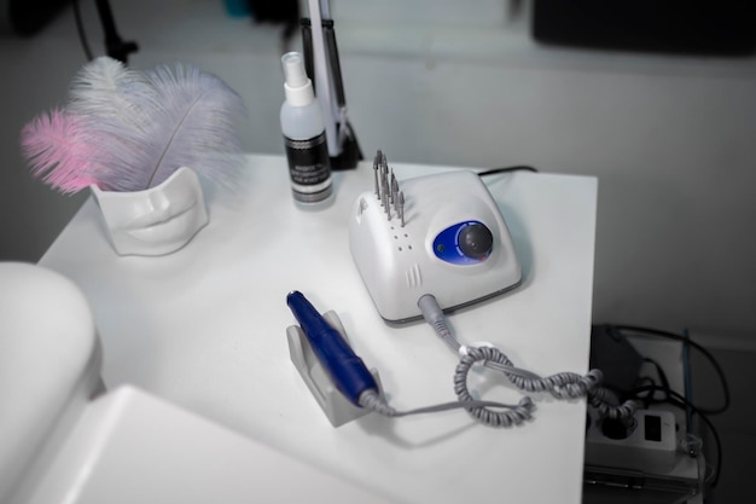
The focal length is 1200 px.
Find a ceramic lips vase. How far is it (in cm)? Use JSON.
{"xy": [153, 215], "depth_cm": 121.3}
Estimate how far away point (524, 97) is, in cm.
155.4
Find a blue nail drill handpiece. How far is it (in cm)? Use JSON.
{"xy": [332, 351], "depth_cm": 108.4}
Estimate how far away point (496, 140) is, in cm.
162.0
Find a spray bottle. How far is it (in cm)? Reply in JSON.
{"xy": [304, 134], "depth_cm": 123.4}
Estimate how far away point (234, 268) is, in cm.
124.8
